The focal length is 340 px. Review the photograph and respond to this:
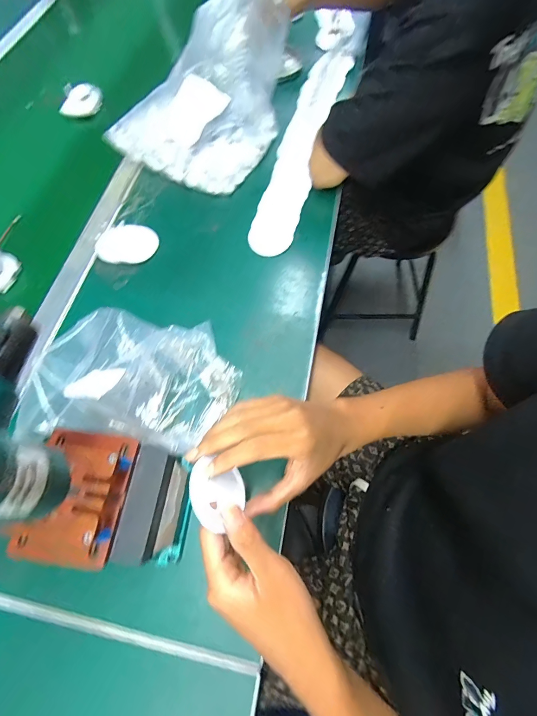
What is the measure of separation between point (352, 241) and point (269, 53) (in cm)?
41.5

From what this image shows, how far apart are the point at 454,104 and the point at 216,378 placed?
0.530 metres

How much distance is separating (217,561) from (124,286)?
392mm

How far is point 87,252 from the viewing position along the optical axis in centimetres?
50.4

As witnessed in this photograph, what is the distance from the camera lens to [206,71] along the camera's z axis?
558 millimetres

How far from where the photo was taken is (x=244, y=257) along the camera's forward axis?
51.9cm

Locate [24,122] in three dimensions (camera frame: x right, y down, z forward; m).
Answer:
(-0.458, -0.444, 0.647)

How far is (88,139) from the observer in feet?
2.276

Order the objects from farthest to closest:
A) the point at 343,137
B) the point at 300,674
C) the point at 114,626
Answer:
the point at 343,137, the point at 114,626, the point at 300,674

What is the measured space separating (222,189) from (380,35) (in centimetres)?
59.2

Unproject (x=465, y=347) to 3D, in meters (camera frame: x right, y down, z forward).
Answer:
(0.765, -0.041, 1.336)

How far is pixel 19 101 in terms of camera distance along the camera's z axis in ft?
2.071

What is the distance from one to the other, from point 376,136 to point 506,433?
480 millimetres

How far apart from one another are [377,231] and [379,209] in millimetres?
92

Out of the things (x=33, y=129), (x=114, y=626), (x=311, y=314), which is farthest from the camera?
(x=33, y=129)

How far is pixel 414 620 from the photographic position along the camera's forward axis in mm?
309

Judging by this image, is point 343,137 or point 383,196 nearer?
point 343,137

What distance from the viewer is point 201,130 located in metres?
0.562

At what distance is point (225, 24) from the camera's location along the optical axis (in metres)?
0.535

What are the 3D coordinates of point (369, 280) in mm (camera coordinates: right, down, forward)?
(416, -319, 1410)

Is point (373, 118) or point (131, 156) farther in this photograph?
point (131, 156)

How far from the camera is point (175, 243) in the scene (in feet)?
1.704

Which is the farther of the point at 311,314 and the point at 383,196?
the point at 383,196
